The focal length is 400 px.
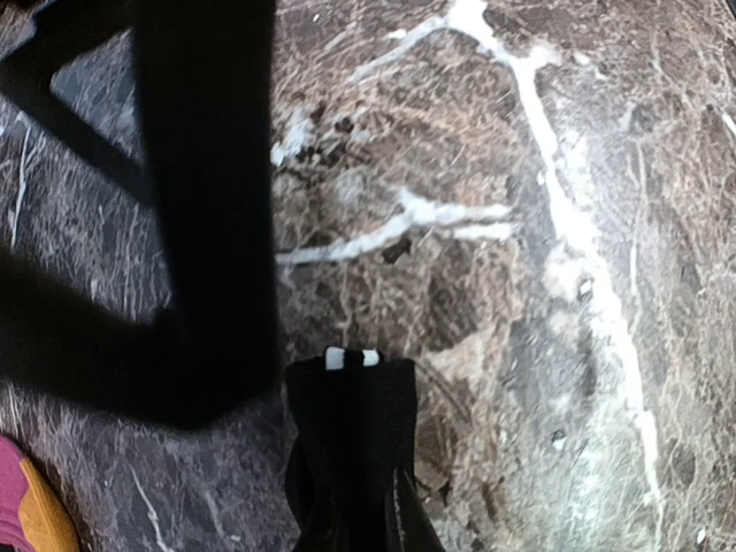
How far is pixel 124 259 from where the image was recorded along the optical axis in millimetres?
126

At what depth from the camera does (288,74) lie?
115mm

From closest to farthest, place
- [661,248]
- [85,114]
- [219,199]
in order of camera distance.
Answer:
[661,248], [219,199], [85,114]

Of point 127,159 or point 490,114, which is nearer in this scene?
point 490,114

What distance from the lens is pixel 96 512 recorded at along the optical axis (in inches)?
4.93

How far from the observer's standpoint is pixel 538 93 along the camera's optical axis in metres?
0.097

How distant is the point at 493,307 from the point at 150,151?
4.84 inches

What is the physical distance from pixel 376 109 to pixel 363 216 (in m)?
0.032

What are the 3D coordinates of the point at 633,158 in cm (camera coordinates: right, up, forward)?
(7.8, 3.4, 8.9)

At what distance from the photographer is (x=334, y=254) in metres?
0.108

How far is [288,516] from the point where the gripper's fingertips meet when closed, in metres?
0.034

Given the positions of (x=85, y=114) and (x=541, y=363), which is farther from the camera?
(x=85, y=114)

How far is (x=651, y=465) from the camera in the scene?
8.2 cm

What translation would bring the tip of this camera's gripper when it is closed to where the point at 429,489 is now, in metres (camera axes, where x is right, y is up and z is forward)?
(0.017, -0.004, 0.005)

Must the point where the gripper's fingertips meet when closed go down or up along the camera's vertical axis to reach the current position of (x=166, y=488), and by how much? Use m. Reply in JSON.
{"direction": "down", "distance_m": 0.022}

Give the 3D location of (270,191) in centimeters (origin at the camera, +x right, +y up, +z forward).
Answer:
(-2.6, 2.6, 11.4)

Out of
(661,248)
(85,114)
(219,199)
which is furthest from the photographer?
(85,114)

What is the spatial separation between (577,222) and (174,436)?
0.141 metres

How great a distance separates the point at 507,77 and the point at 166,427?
0.156 metres

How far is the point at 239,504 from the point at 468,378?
0.272 ft

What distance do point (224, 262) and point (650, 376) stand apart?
12.8 centimetres

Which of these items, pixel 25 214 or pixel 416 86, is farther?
pixel 25 214

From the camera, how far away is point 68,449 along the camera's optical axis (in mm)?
130

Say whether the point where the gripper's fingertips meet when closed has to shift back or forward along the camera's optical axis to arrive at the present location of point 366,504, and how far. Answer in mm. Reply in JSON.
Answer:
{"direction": "back", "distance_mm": 17}

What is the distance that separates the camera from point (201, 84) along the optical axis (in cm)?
11.9

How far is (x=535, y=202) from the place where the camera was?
9.6 cm

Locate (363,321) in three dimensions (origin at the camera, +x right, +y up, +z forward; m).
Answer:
(0.001, -0.012, 0.104)
